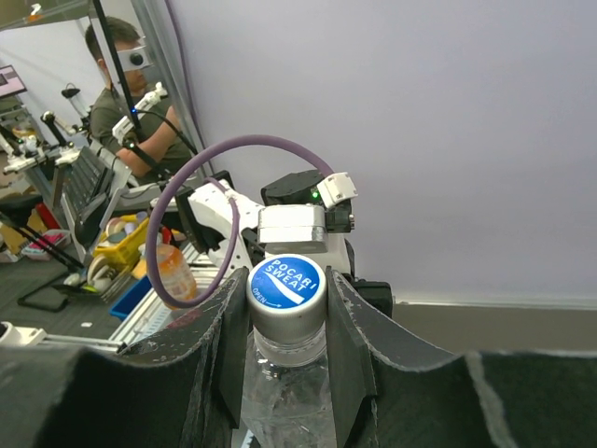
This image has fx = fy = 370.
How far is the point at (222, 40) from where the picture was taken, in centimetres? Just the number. 67.2
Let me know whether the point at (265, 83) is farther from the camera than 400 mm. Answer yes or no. Yes
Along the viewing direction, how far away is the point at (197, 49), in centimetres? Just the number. 69.5
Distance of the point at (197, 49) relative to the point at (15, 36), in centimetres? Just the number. 312.5
